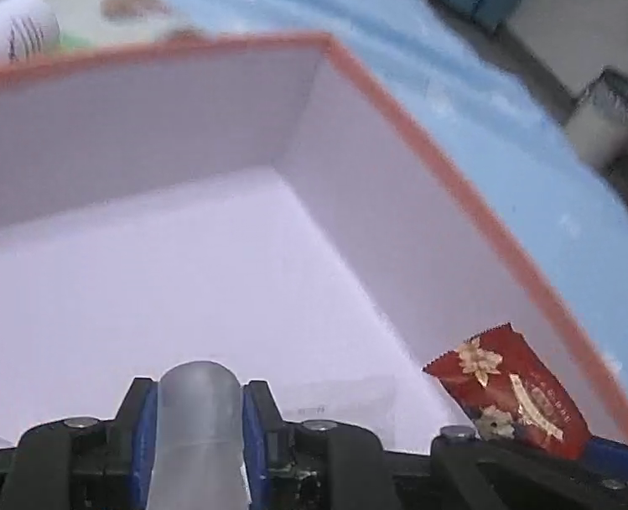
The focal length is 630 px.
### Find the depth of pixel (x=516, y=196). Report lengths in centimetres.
~56.0 centimetres.

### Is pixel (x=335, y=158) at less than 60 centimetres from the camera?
Yes.

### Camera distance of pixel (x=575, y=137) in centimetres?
~190.5 centimetres.

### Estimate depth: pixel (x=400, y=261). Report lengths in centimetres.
~37.6 centimetres.

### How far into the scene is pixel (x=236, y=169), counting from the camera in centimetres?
~41.9 centimetres.

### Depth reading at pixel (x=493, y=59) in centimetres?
~209.6 centimetres.

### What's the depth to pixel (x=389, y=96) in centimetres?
~34.6 centimetres.

